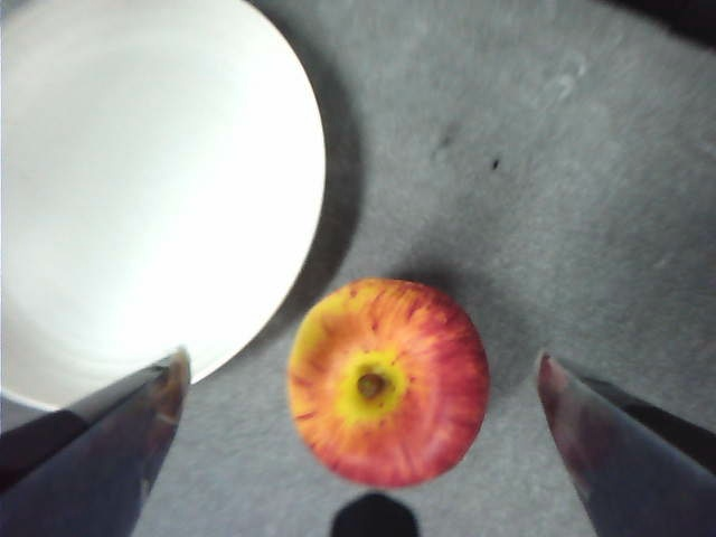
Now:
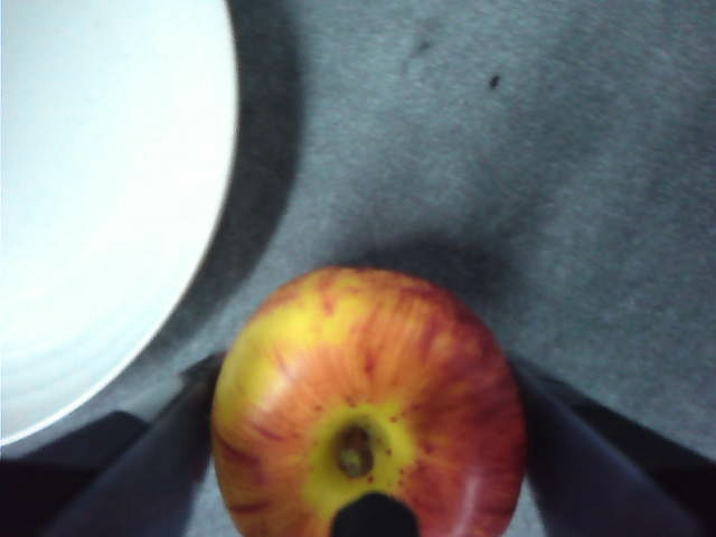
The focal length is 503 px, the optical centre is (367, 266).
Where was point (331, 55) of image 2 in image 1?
[384, 146]
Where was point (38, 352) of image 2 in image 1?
[171, 346]
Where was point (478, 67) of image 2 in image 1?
[484, 154]
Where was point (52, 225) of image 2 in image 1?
[188, 257]
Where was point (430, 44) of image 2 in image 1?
[451, 139]
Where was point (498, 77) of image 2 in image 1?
[498, 161]
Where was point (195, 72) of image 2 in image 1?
[296, 157]
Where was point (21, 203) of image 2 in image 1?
[168, 242]
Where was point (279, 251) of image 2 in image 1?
[343, 277]
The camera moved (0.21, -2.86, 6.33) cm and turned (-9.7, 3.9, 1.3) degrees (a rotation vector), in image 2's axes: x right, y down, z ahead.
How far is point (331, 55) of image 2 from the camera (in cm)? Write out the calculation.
In image 1: (384, 146)
Lens distortion: small
With the camera's turn undone = (384, 146) rotated by (9.7, -3.9, -1.3) degrees = (346, 51)
Parallax in x = 346 − 331 = 15 px
Pixels from centre = 346 − 367 = -21 px
Depth = (focal length × move right − pixels from centre × move ahead) ÷ parallax = (503 × 0.21 − (-21) × 6.33) ÷ 15 = (105.63 − (-132.93)) ÷ 15 = 238.56 ÷ 15 = 15.9 cm
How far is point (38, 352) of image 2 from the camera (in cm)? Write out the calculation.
In image 1: (171, 346)
Lens distortion: small
With the camera's turn undone = (171, 346) rotated by (9.7, -3.9, -1.3) degrees = (134, 266)
Parallax in x = 134 − 38 = 96 px
Pixels from centre = 134 − 367 = -233 px
Depth = (focal length × move right − pixels from centre × move ahead) ÷ parallax = (503 × 0.21 − (-233) × 6.33) ÷ 96 = (105.63 − (-1474.89)) ÷ 96 = 1580.52 ÷ 96 = 16.5 cm
